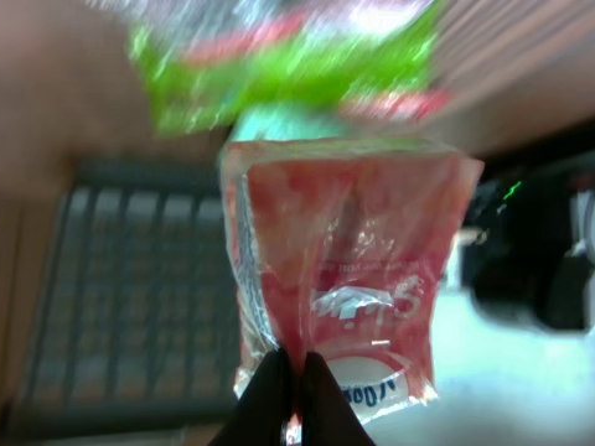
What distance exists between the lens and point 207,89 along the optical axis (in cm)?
18.9

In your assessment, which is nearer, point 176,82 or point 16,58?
point 176,82

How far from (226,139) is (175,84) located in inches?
6.30

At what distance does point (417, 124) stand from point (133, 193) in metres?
0.289

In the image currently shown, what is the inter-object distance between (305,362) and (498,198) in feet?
1.123

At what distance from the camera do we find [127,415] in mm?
370

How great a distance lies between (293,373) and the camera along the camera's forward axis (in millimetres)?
89

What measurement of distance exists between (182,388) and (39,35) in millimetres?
320

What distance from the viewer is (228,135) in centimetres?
34.1

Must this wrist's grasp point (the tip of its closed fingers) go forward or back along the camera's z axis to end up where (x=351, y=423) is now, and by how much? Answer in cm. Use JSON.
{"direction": "back", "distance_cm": 3.4}

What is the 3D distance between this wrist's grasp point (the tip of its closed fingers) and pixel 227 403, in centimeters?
34.4

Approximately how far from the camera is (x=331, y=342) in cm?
9.7

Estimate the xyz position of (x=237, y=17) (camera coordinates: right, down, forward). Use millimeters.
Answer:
(-21, -70, 137)

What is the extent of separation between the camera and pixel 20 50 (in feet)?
0.706

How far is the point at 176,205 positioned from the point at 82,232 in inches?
3.74

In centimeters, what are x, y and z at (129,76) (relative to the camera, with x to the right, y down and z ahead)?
(-10.1, -8.9, 24.1)

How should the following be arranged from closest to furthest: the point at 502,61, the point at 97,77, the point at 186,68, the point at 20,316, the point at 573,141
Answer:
the point at 186,68, the point at 502,61, the point at 97,77, the point at 573,141, the point at 20,316

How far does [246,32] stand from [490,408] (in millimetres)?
1285

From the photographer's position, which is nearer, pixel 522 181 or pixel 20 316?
pixel 522 181

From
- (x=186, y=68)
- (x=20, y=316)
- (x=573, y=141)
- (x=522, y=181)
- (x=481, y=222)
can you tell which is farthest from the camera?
(x=20, y=316)

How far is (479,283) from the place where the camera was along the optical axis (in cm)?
36.6

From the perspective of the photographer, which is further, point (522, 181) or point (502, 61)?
point (522, 181)

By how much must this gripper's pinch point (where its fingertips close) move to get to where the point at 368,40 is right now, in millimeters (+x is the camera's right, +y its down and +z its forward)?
(28, -104, 57)

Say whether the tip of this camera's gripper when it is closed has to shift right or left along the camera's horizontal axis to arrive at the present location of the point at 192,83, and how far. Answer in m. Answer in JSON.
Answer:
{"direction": "left", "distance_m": 0.048}

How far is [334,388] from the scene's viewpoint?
72 millimetres

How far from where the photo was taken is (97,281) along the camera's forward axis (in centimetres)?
39.0

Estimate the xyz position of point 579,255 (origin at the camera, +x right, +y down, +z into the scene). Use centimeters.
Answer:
(22.9, 2.7, 32.5)
